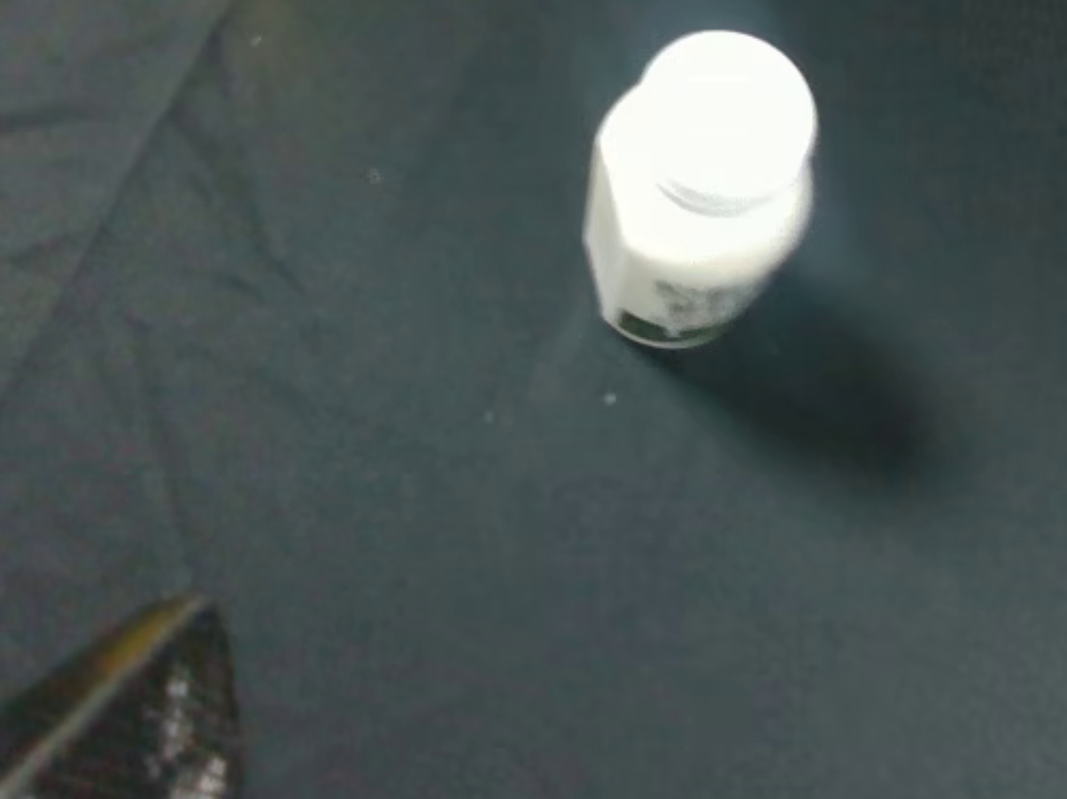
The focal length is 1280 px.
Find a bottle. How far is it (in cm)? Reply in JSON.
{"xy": [700, 176], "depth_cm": 30.1}
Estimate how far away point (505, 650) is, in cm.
41.5
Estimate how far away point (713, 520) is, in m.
0.43
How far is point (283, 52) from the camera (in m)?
0.45
